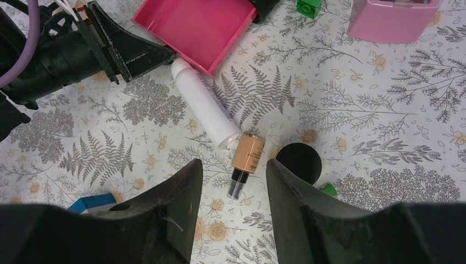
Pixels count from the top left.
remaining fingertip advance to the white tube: 162 millimetres
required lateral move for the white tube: left
